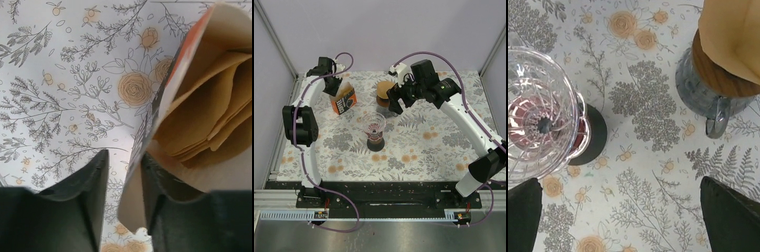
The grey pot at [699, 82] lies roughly 23.7 cm from the fingertips.
